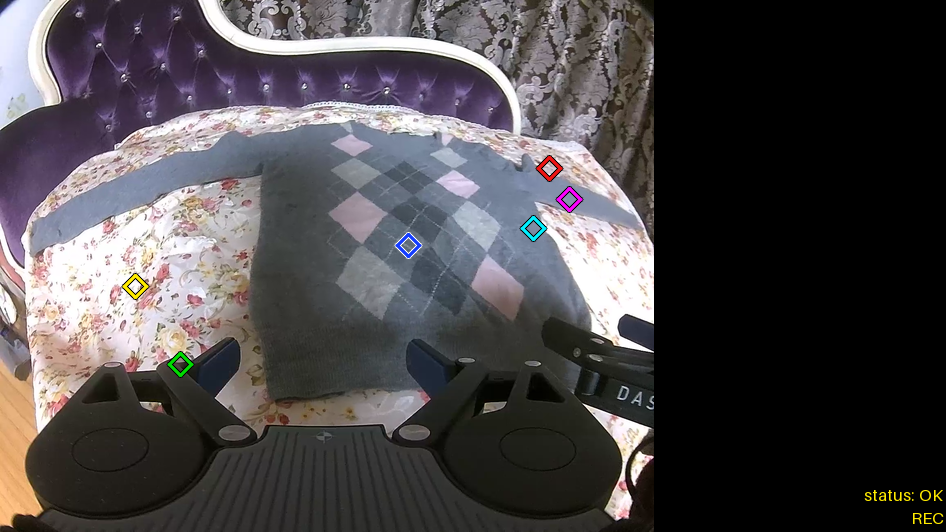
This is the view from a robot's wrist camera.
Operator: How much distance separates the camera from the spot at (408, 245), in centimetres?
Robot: 29.8
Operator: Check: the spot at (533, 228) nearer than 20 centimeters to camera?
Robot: no
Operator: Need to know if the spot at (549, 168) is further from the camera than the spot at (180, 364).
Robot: yes
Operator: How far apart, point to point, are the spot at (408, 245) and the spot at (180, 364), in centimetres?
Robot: 25.2
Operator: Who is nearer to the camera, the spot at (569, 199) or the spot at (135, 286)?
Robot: spot at (135, 286)
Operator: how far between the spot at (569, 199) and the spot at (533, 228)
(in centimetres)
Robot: 21.1
